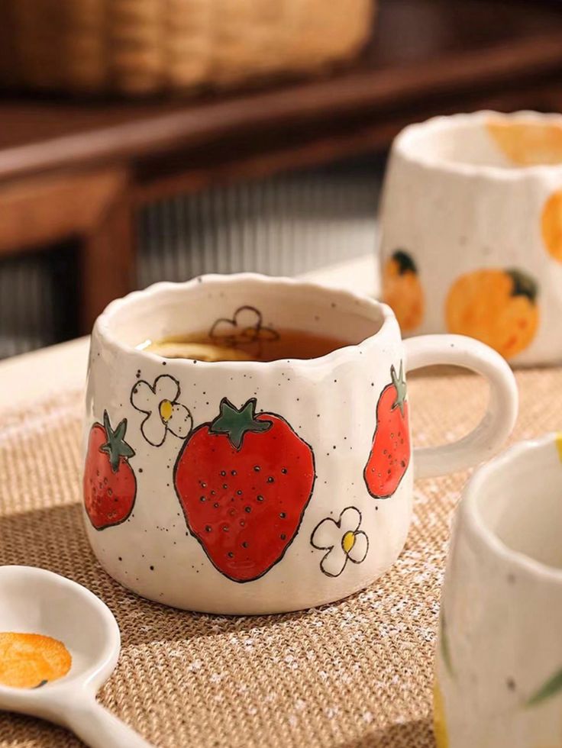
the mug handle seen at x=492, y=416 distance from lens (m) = 0.55
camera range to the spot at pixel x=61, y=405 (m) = 0.66
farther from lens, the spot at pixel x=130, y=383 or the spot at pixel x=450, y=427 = spot at pixel x=450, y=427
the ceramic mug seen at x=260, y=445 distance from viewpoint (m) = 0.50
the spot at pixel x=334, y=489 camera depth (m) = 0.51
